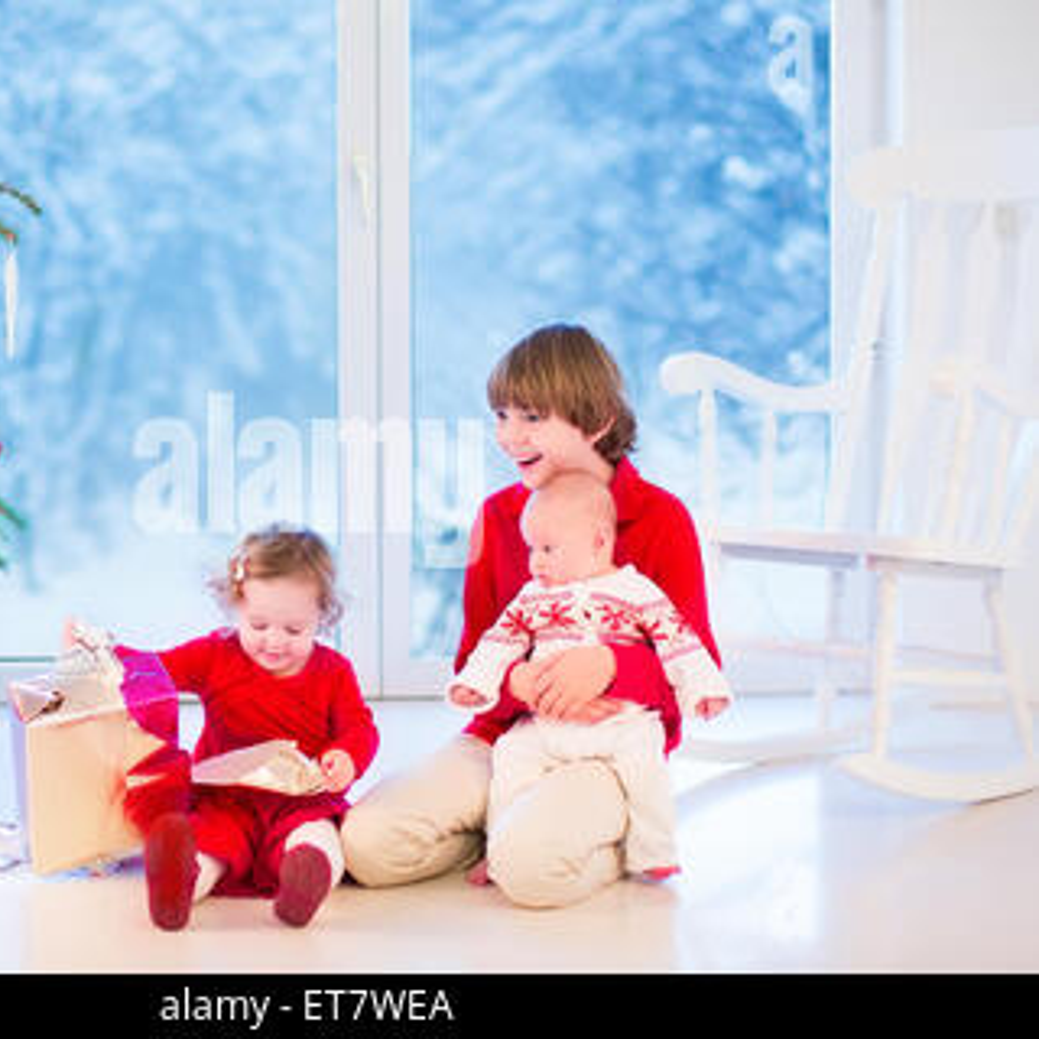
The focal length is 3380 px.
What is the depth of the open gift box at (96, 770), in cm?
451.1
